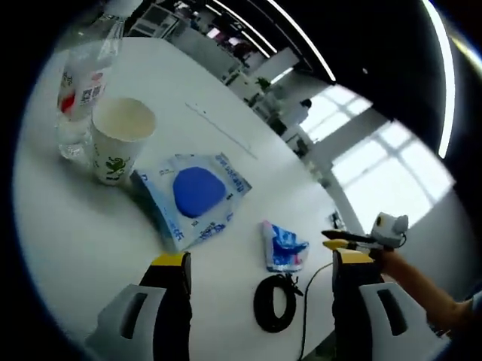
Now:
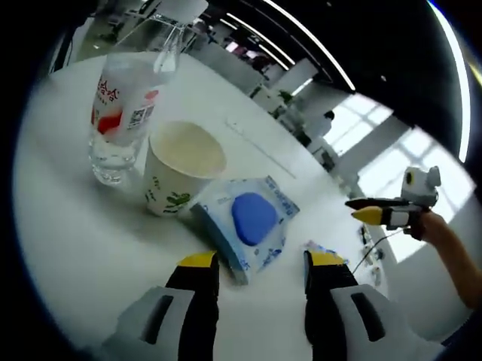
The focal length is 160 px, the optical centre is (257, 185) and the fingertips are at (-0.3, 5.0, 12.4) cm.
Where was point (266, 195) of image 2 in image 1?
[215, 171]
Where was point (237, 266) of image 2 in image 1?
[167, 234]
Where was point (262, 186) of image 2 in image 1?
[212, 162]
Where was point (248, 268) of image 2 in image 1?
[182, 238]
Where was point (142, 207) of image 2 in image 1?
[91, 176]
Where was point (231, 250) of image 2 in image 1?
[163, 218]
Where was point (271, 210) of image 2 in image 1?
[219, 186]
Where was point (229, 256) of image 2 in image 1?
[161, 224]
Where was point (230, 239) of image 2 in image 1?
[165, 208]
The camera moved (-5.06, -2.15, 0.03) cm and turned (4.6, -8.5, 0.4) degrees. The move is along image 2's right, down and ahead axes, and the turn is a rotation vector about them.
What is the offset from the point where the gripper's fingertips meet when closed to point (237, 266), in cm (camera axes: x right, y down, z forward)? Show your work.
Same point in image 1: (167, 234)
Lens distortion: too large to triangulate
Estimated depth ~ 15.3 cm
Right of the camera ~ -2.1 cm
Down from the camera ~ 8.6 cm
From the fingertips = (right, down, depth) - fingertips = (-2.1, 8.6, 15.3) - (-0.3, 5.0, 12.4) = (-1.8, 3.6, 2.9) cm
Between the fingers? no
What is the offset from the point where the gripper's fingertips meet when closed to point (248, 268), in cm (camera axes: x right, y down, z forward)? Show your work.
Same point in image 1: (182, 238)
Lens distortion: too large to triangulate
Estimated depth ~ 16.9 cm
Right of the camera ~ -1.0 cm
Down from the camera ~ 9.8 cm
From the fingertips = (right, down, depth) - fingertips = (-1.0, 9.8, 16.9) - (-0.3, 5.0, 12.4) = (-0.7, 4.8, 4.5) cm
Between the fingers? no
